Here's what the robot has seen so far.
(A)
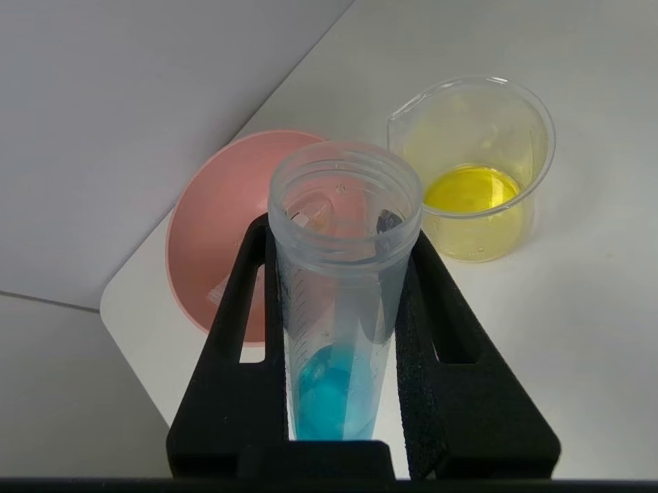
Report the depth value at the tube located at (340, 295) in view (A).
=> about 10.3 cm
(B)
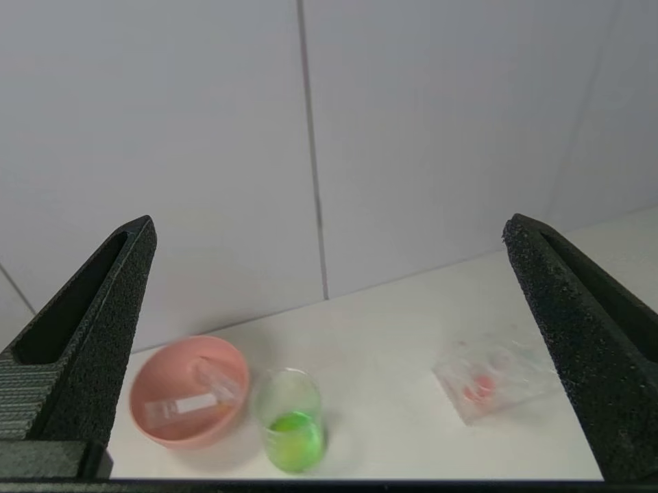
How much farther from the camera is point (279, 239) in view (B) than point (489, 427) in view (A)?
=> 54.6 cm
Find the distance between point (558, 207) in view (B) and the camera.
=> about 77.3 cm
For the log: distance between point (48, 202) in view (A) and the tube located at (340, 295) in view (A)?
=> about 30.4 cm
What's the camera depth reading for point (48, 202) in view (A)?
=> about 31.5 cm
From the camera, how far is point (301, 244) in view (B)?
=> about 63.4 cm
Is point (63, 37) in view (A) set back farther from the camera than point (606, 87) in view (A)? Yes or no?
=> no
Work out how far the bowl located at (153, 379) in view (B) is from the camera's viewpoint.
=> about 56.8 cm
